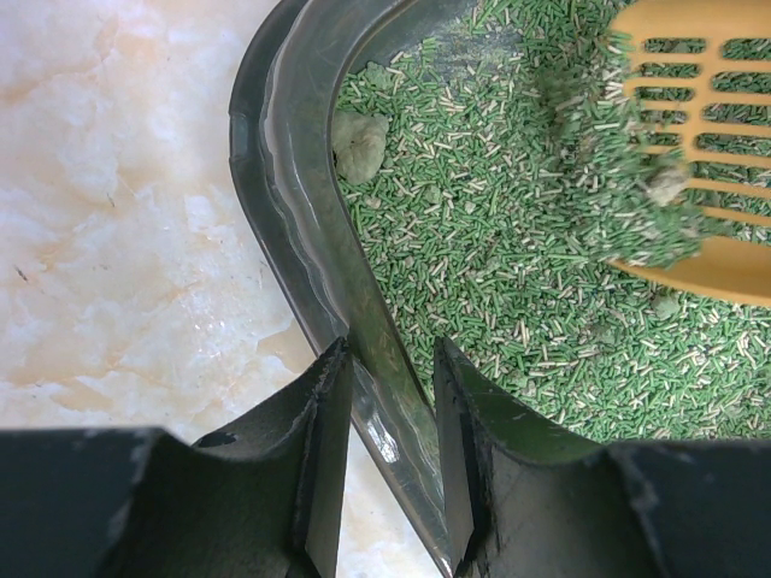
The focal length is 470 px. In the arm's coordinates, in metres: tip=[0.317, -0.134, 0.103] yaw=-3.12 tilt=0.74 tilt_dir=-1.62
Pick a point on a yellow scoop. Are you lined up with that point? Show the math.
Yellow scoop: at (731, 270)
Where the gripper would land if lowered vertically: (393, 346)
Offset right in the image ~ 0.138 m
Offset up in the image ~ 0.020 m
Image right, in the arm's axes = (cos(yaw), sin(yaw)) = (cos(-3.12), sin(-3.12)) = (-1.000, -0.022)
Image up, in the arm's axes = (-sin(yaw), cos(yaw)) = (0.022, -1.000)
Move = offset right * image right + offset up * image up = 0.138 * (-1.000, -0.022) + 0.020 * (0.022, -1.000) = (-0.138, -0.023) m
New position = tip + move = (0.317, -0.134) + (-0.138, -0.023) = (0.179, -0.157) m
Distance to move = sqrt((-0.138)**2 + (-0.023)**2) = 0.140 m
Lined up (within 0.02 m)? 0.140 >= 0.02, so no
